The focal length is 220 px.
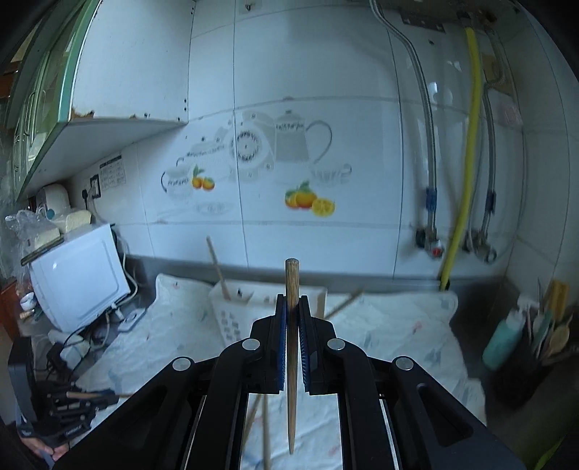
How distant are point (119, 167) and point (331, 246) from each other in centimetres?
67.6

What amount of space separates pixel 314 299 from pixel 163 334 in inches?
14.55

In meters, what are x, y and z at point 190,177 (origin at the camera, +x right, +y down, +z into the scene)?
(-0.232, -0.162, 0.475)

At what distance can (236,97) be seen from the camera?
38.2 cm

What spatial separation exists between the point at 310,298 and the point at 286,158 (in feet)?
0.87

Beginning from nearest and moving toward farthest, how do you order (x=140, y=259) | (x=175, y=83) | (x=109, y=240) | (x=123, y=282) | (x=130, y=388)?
(x=130, y=388) → (x=175, y=83) → (x=109, y=240) → (x=123, y=282) → (x=140, y=259)

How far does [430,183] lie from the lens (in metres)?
0.33

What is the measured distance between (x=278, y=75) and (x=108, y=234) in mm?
621

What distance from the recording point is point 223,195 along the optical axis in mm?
472

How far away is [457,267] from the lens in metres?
0.39

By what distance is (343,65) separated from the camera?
1.022 ft

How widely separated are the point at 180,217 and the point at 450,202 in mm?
624

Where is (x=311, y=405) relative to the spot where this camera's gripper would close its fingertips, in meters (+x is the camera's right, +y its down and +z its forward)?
(0.035, 0.219, 0.159)

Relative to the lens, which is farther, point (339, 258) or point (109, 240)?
point (109, 240)

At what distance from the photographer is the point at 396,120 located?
330 millimetres

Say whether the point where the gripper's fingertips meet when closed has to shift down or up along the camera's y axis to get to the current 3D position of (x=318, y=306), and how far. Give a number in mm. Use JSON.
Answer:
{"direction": "down", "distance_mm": 62}

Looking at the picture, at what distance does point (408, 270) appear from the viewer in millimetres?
428

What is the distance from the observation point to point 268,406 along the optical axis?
289 millimetres

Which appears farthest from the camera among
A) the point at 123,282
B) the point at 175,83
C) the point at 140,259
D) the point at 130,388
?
the point at 140,259

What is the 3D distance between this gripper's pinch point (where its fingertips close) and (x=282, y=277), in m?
0.36

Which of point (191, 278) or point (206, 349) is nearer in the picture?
point (206, 349)

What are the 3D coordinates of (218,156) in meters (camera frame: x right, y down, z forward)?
(-0.153, -0.194, 0.440)

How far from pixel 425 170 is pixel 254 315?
15.79 inches

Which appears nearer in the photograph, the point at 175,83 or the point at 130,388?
the point at 130,388

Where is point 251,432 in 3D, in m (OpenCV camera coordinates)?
(-0.056, 0.279, 0.241)

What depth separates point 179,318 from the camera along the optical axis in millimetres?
502

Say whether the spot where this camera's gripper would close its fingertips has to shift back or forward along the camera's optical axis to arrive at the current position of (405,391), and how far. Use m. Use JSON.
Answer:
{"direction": "back", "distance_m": 0.078}
